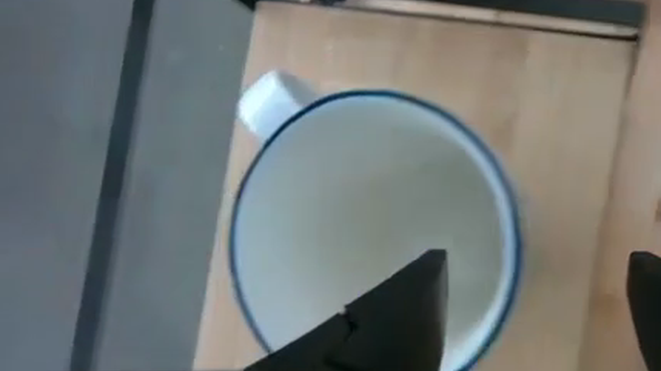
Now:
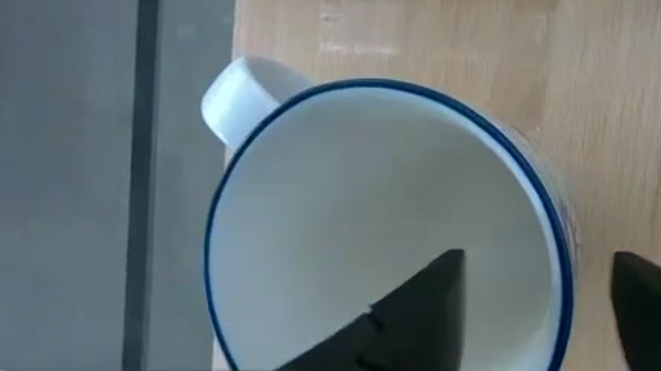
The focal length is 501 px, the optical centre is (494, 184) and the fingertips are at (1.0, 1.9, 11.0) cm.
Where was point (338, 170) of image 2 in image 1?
[343, 164]
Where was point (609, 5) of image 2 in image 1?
[570, 55]
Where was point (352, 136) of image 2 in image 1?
[358, 137]
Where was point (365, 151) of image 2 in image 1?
[367, 151]
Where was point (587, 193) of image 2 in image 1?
[544, 211]
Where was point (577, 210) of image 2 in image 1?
[534, 227]
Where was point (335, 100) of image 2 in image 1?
[350, 106]
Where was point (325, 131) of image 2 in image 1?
[339, 134]
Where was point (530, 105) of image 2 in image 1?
[503, 134]
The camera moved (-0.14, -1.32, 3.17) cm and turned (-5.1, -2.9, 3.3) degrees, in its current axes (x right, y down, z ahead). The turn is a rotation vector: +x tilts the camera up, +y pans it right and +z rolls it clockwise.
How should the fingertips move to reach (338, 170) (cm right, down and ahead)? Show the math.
Match in image 1: (343, 164)
Lens distortion: small
Corrected for the turn = (343, 164) rotated by (5.1, 2.9, -3.3) degrees = (367, 128)
Parallax in y = 128 - 170 = -42 px
Pixels from centre = 128 - 184 = -56 px
Depth = (focal length × move down - pixels from centre × move ahead) / parallax = (501 × (-1.32) - (-56) × 3.17) / (-42) = (-661.32 - (-177.52)) / (-42) = -483.8 / (-42) = 11.5 cm
Right of the camera = (x - centre x) × depth / focal length = (338 - 494) × 11.5 / 501 = -3.6 cm
Down from the camera = (y - centre y) × depth / focal length = (170 - 184) × 11.5 / 501 = -0.3 cm
Offset = (right, down, depth) - fingertips = (-3.6, -0.3, 11.5) - (1.0, 1.9, 11.0) = (-4.6, -2.2, 0.5) cm
Is that point where the fingertips would close? no
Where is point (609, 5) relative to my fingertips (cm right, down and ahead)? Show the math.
Match in image 1: (570, 55)
Lens distortion: small
Corrected for the turn = (570, 55) rotated by (5.1, 2.9, -3.3) degrees = (590, 0)
Parallax in x = 590 - 609 = -19 px
Pixels from centre = 590 - 494 = 96 px
Depth = (focal length × move right - pixels from centre × move ahead) / parallax = (501 × (-0.14) - 96 × 3.17) / (-19) = (-70.14 - 304.32) / (-19) = -374.46 / (-19) = 19.7 cm
Right of the camera = (x - centre x) × depth / focal length = (609 - 494) × 19.7 / 501 = 4.5 cm
Down from the camera = (y - centre y) × depth / focal length = (5 - 184) × 19.7 / 501 = -7.0 cm
Offset = (right, down, depth) - fingertips = (4.5, -7.0, 19.7) - (1.0, 1.9, 11.0) = (3.5, -8.9, 8.7) cm
Is that point where the fingertips would close? no
